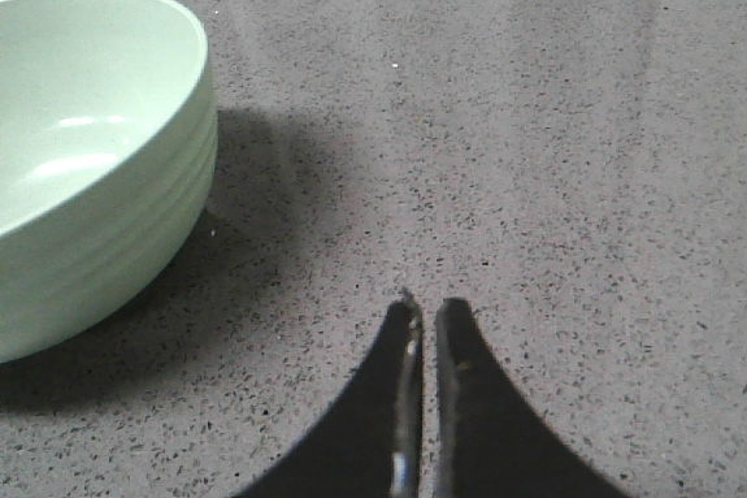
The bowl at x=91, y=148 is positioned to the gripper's left.
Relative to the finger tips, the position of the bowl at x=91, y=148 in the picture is higher.
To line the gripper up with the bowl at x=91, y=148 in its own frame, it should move 6.8 inches to the left and 1.5 inches down.
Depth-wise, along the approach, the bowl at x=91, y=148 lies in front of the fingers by 9.0 inches.
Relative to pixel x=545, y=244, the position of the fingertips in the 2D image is lower.
